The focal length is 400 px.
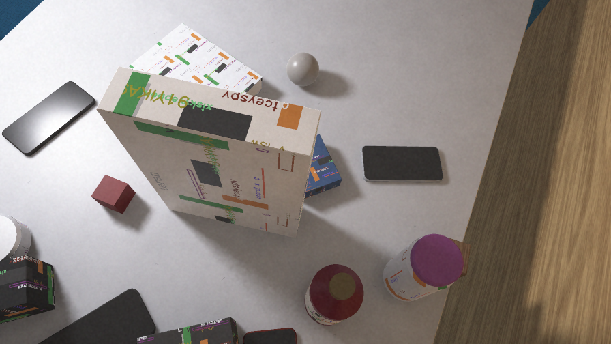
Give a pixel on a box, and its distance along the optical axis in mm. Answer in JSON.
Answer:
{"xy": [215, 148], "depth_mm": 401}

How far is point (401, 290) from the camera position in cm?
56.0

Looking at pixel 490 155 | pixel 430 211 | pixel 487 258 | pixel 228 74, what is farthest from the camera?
pixel 490 155

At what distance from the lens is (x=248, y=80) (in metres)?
0.71

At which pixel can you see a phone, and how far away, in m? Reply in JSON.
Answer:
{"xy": [48, 118], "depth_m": 0.686}

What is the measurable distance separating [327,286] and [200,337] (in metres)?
0.17

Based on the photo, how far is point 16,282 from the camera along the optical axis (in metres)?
0.51

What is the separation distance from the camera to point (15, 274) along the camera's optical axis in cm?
51.7

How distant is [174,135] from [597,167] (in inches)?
26.79

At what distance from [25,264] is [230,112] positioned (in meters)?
0.37

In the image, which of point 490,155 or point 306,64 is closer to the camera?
point 306,64

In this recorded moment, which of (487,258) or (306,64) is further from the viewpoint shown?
(487,258)

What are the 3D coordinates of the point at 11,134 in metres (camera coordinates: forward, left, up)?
(0.669, 0.493, 0.064)

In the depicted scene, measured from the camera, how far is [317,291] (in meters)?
0.49

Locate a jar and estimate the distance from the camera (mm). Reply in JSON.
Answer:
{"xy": [423, 267], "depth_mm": 484}

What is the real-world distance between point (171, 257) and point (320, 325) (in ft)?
0.81

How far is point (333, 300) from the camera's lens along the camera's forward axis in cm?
47.5

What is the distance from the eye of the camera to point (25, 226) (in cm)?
60.5

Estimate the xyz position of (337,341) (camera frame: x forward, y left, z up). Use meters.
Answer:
(0.578, -0.047, -0.246)

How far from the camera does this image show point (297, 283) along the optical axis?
0.61 metres

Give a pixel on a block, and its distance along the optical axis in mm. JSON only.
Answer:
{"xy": [113, 194], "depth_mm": 606}
